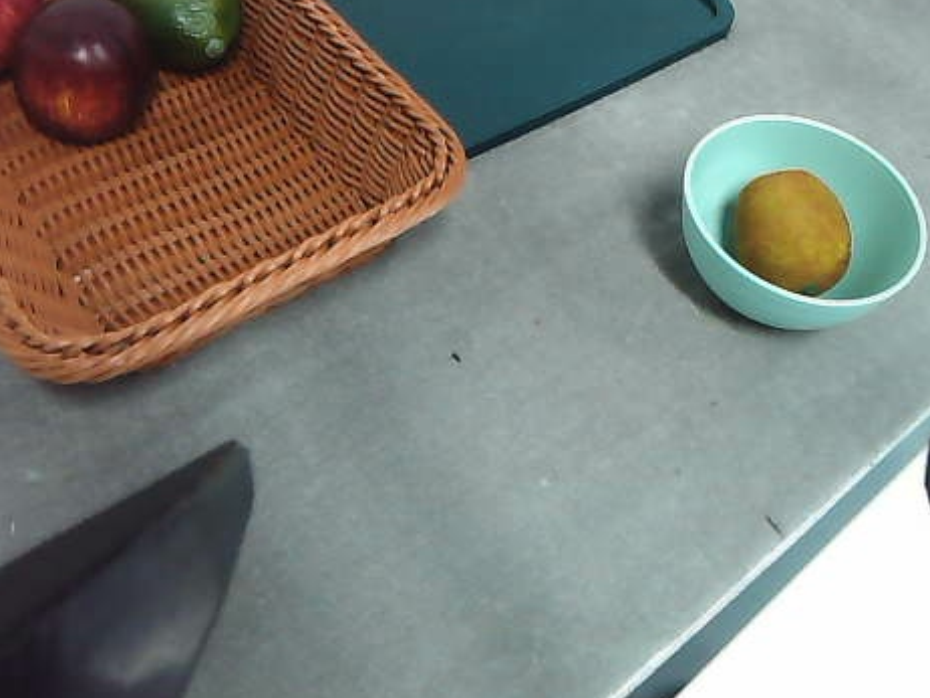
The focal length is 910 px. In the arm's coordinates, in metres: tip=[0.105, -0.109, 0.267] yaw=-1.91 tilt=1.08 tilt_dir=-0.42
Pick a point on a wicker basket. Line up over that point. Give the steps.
Wicker basket: pixel (238, 190)
Spot straight below the gripper: below the picture
Error right in the picture ≈ -0.142 m
Error up in the picture ≈ 0.254 m
Picture right, in the arm's axes = (cos(yaw), sin(yaw)) = (cos(-1.91), sin(-1.91)) = (-0.333, -0.943)
Picture up, in the arm's axes = (-sin(yaw), cos(yaw)) = (0.943, -0.333)
Move = error right × picture right + error up × picture up = -0.142 × (-0.333, -0.943) + 0.254 × (0.943, -0.333) = (0.287, 0.049) m
Target = tip + move = (0.105, -0.109) + (0.287, 0.049) = (0.392, -0.060) m
Length of the move = √(0.287² + 0.049²) = 0.291 m
Lined up to begin with (within 0.02 m)? 0.291 ≥ 0.02, so no
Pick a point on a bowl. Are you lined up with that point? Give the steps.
Bowl: pixel (878, 270)
Spot straight below the gripper: below the picture
Error right in the picture ≈ 0.176 m
Error up in the picture ≈ 0.231 m
Picture right, in the arm's axes = (cos(yaw), sin(yaw)) = (cos(-1.91), sin(-1.91)) = (-0.333, -0.943)
Picture up, in the arm's axes = (-sin(yaw), cos(yaw)) = (0.943, -0.333)
Move = error right × picture right + error up × picture up = 0.176 × (-0.333, -0.943) + 0.231 × (0.943, -0.333) = (0.159, -0.243) m
Target = tip + move = (0.105, -0.109) + (0.159, -0.243) = (0.264, -0.352) m
Length of the move = √(0.159² + (-0.243)²) = 0.290 m
Lined up (within 0.02 m)? 0.290 ≥ 0.02, so no
